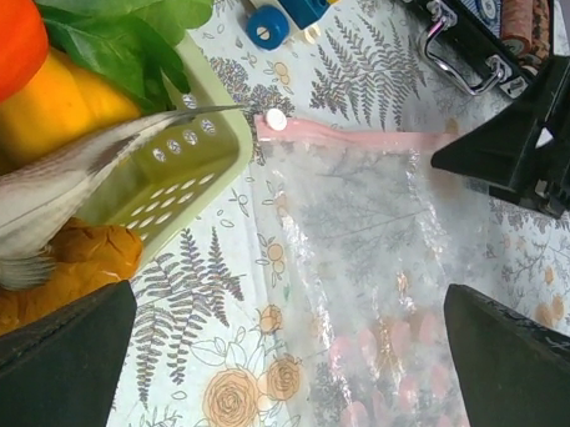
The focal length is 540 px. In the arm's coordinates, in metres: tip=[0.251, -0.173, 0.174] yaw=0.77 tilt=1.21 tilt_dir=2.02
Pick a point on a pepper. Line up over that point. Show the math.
Pepper: pixel (67, 104)
Spot straight below the gripper: (82, 318)
Gap right in the picture: about -0.039 m
Gap up in the picture: about 0.077 m
Picture right, in the arm's axes = (cos(yaw), sin(yaw)) = (cos(0.77), sin(0.77)) = (0.718, 0.696)
Picture up, in the arm's axes = (-sin(yaw), cos(yaw)) = (-0.696, 0.718)
Move = gap right * picture right + gap up * picture up = -0.039 * (0.718, 0.696) + 0.077 * (-0.696, 0.718) = (-0.082, 0.028) m
Goal = tip + move = (0.251, -0.173) + (-0.082, 0.028) = (0.169, -0.145) m
Distance to move = sqrt((-0.082)^2 + 0.028^2) = 0.087 m
Lined up to begin with (within 0.02 m)? 0.087 >= 0.02, so no
